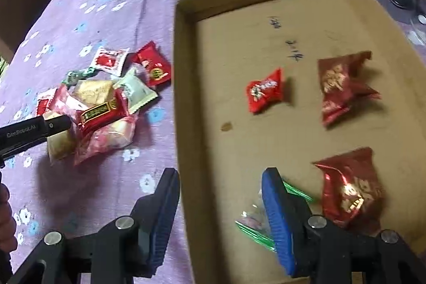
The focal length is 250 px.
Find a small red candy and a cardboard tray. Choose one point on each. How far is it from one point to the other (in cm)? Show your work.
Small red candy: pixel (265, 90), depth ≈ 20.5 cm
Cardboard tray: pixel (182, 87), depth ≈ 22.3 cm
Difference across the image ≈ 7.2 cm
Depth difference = 22.3 - 20.5 = 1.8 cm
Distance = sqrt(difference across the image^2 + depth difference^2) = sqrt(7.2^2 + 1.8^2) = 7.4 cm
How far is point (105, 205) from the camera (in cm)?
21.5
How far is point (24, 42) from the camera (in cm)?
47.5
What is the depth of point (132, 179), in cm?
22.1
